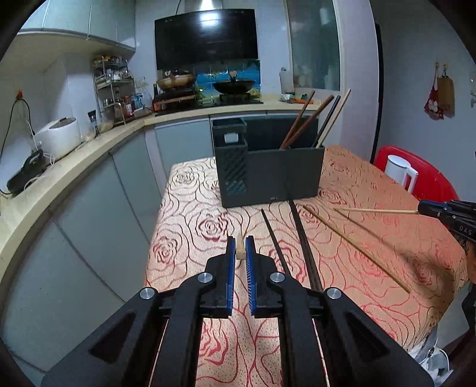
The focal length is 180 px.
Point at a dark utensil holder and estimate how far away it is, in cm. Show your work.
Position in the image: (261, 175)
Endpoints: (267, 128), (275, 201)
Apparent size = sqrt((275 - 267)^2 + (201 - 128)^2) = 73 px
Physical size: about 14.8 cm
Distance = focal length * physical size / apparent size = 180 * 14.8 / 73 = 36.5 cm
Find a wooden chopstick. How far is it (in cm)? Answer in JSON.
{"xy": [296, 121], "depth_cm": 31.7}
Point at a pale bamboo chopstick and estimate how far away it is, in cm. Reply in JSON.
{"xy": [311, 211], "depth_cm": 33.8}
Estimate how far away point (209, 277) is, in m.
0.08
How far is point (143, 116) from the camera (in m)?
1.20
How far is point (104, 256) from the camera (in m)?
0.54
